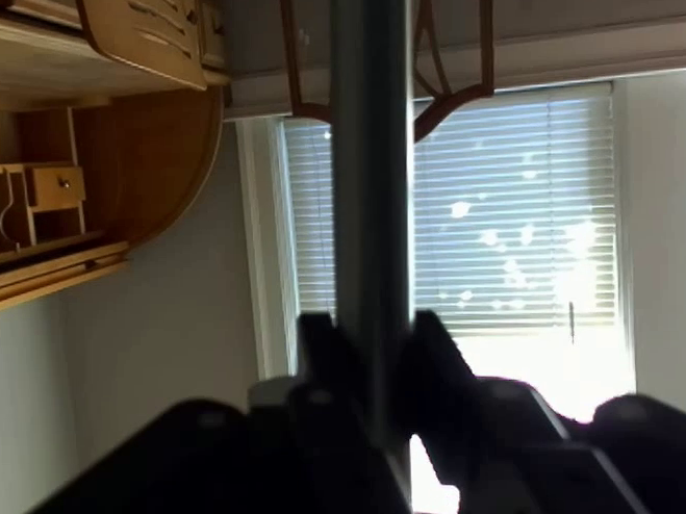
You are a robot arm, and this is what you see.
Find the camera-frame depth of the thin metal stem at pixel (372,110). 0.15 m.
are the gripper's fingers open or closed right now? looks closed around something
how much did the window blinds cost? can't tell from a photo
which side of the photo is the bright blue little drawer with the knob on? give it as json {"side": "left", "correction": "the little drawer isn't blue, it's brown wood"}
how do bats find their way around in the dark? most of them use echolocation, making sounds and listening for the echoes.
